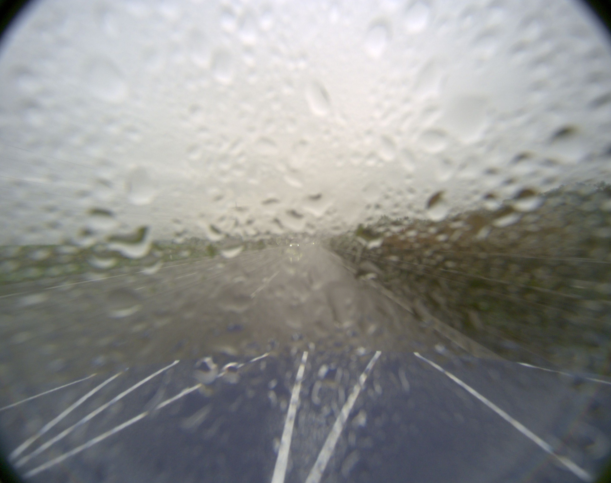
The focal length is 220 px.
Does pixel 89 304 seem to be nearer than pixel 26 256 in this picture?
Yes

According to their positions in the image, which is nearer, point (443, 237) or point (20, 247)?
point (443, 237)

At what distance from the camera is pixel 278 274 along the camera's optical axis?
439 inches

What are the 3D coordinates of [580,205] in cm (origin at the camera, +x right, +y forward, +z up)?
(3118, 2439, 401)

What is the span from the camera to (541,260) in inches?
141

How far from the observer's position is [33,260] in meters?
13.8

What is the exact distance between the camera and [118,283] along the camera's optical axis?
9.76 m

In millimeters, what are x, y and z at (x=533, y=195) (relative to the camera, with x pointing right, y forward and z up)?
(32416, 30604, 6463)

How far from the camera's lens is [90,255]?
17.2 m

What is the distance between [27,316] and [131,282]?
4.74 meters

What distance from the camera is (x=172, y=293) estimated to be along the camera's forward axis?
24.3 ft

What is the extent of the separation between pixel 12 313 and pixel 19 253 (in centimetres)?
1376

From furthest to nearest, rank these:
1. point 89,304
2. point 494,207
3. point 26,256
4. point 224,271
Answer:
point 494,207
point 26,256
point 224,271
point 89,304

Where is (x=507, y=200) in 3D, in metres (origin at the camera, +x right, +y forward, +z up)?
(30.74, 32.75, 6.20)

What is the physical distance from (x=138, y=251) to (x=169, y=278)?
50.8 feet

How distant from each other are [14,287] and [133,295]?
25.1 ft

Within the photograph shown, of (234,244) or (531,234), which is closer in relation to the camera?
(531,234)

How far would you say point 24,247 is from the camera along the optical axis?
15.2m

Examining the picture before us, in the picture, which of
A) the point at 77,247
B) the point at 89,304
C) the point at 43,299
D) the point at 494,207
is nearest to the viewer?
the point at 89,304

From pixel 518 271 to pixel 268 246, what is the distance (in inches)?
2729

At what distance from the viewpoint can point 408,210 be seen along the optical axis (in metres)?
35.2

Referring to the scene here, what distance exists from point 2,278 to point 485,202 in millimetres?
54333

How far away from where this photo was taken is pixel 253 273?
467 inches
